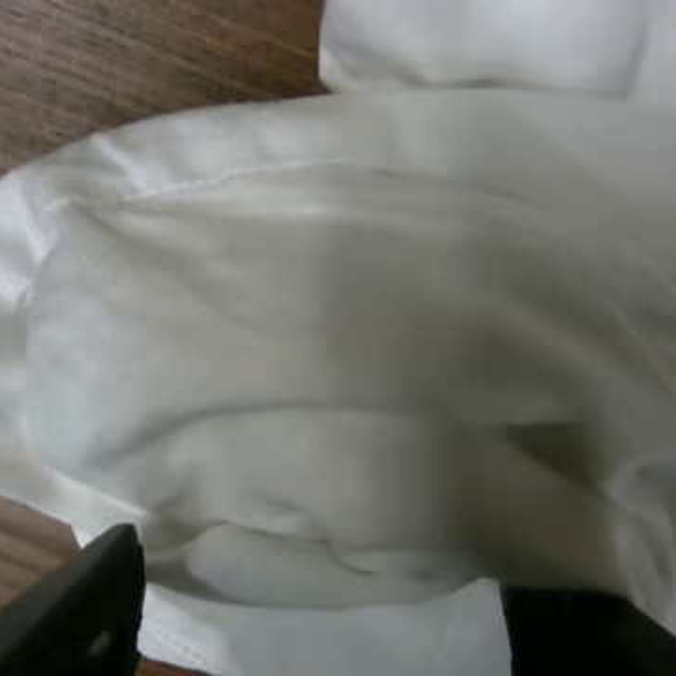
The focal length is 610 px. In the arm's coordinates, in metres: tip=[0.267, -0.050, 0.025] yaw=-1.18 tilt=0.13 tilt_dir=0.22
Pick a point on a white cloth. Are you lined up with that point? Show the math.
White cloth: pixel (421, 340)
Where the gripper would land: (320, 555)
Gap right in the picture: about 0.016 m
Gap up in the picture: about 0.033 m
Picture right, in the arm's axes = (cos(yaw), sin(yaw)) = (cos(-1.18), sin(-1.18)) = (0.381, -0.925)
Picture up, in the arm's axes = (-sin(yaw), cos(yaw)) = (0.925, 0.381)
Move = gap right * picture right + gap up * picture up = 0.016 * (0.381, -0.925) + 0.033 * (0.925, 0.381) = (0.037, -0.002) m
Target = tip + move = (0.267, -0.050) + (0.037, -0.002) = (0.304, -0.052) m
Length of the move = sqrt(0.037^2 + (-0.002)^2) = 0.037 m
Lined up (within 0.02 m)? 0.037 >= 0.02, so no
